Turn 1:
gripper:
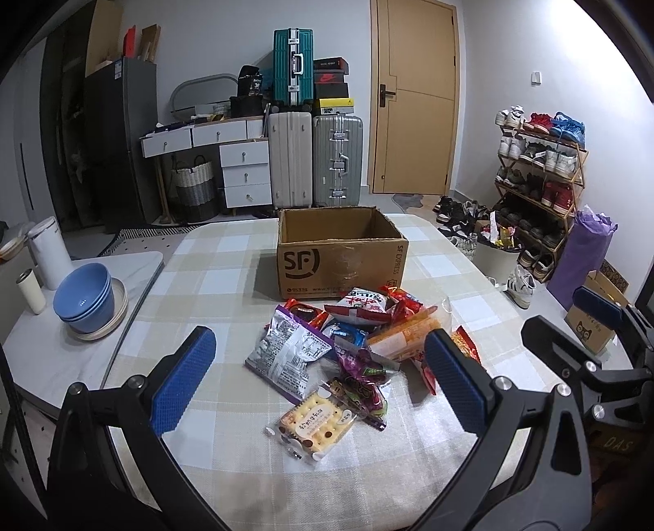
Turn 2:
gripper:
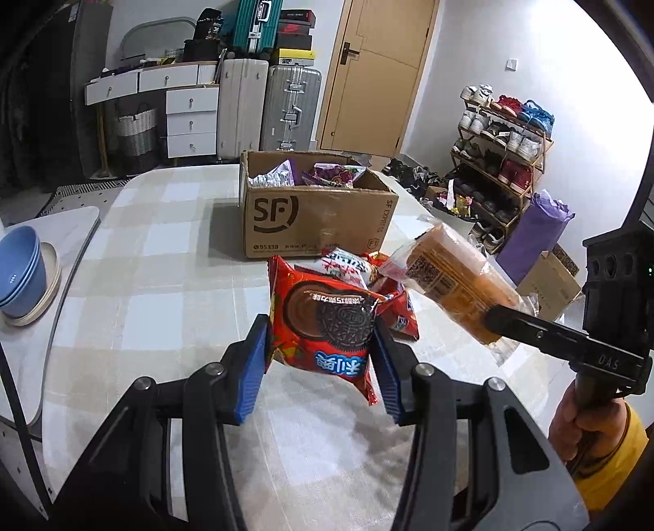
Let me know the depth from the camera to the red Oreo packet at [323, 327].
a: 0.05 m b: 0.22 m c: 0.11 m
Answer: c
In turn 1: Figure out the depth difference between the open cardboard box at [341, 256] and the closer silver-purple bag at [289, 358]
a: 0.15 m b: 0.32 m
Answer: a
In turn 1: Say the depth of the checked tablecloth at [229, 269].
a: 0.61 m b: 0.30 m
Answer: a
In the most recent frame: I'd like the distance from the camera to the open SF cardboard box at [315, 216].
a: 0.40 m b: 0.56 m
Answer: a
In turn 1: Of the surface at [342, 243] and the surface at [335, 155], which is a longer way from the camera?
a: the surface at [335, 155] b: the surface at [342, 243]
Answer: a
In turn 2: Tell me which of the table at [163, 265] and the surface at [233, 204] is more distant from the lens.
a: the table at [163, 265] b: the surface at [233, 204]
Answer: b
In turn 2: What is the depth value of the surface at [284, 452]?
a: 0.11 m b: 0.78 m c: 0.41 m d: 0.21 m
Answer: d
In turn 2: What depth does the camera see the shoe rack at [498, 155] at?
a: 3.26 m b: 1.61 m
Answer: b
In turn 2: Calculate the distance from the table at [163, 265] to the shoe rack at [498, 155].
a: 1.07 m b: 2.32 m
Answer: b
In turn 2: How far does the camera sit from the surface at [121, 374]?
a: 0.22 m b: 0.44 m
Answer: a
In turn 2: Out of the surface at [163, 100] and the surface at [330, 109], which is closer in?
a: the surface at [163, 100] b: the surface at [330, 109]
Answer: a
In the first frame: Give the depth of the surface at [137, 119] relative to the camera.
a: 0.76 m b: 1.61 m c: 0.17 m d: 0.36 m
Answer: b
